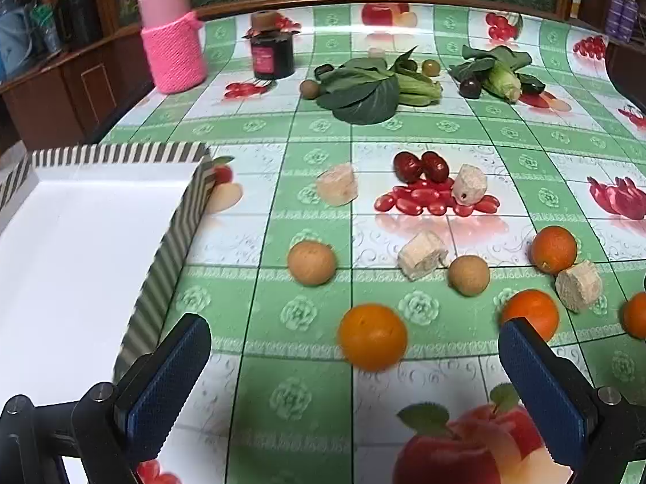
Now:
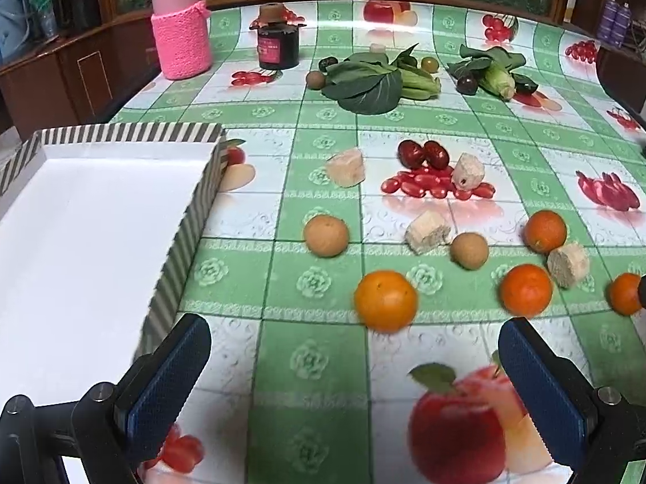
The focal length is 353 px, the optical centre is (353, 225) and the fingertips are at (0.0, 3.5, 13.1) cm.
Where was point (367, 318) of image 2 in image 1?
[353, 353]
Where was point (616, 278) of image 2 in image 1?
[631, 297]
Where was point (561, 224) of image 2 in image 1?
[571, 240]
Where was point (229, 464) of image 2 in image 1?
out of view
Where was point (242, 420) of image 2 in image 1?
[220, 460]
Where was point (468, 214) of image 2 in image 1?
[469, 231]
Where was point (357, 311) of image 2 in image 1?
[343, 345]
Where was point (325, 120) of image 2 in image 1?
[318, 133]
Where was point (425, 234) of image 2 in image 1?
[418, 260]
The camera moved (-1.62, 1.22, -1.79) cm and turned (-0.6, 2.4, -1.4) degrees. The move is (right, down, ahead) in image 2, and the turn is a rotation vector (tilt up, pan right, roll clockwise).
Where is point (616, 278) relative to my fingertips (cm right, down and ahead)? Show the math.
In image 1: (631, 297)
Lens distortion: too large to triangulate
Depth by eye ~ 20.0 cm
Right of the camera ~ 18.9 cm
Down from the camera ~ 3.8 cm
From the fingertips = (right, down, depth) - fingertips = (18.9, 3.8, 20.0) - (0.0, 3.5, 13.1) = (18.9, 0.3, 6.9) cm
Would the fingertips close on that exact spot? no
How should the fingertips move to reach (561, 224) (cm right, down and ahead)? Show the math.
In image 1: (571, 240)
Lens distortion: too large to triangulate
Depth by eye ~ 21.5 cm
Right of the camera ~ 14.4 cm
Down from the camera ~ -0.1 cm
From the fingertips = (right, down, depth) - fingertips = (14.4, -0.1, 21.5) - (0.0, 3.5, 13.1) = (14.4, -3.6, 8.4) cm
Would the fingertips close on that exact spot? no
